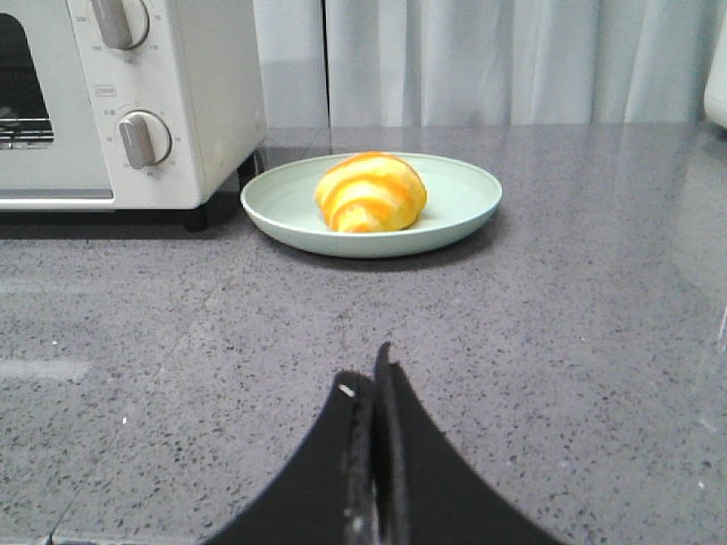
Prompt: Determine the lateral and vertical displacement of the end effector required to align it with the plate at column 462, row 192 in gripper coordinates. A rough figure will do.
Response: Aligning the claw with the plate at column 462, row 192 in the gripper frame takes 8 cm right and 4 cm down.

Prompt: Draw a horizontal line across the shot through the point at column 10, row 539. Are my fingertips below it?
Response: No.

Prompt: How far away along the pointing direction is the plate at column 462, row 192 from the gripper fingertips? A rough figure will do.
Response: For the fingertips to be even with the plate, the arm must advance 35 cm.

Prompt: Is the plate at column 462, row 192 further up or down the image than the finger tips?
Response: The plate at column 462, row 192 is further up in the image.

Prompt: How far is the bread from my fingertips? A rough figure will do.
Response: The gap from the gripper tips to the bread is around 28 cm.

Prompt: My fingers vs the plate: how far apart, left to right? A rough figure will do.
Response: The TCP must translate sideways to align with the plate, by 8 cm right.

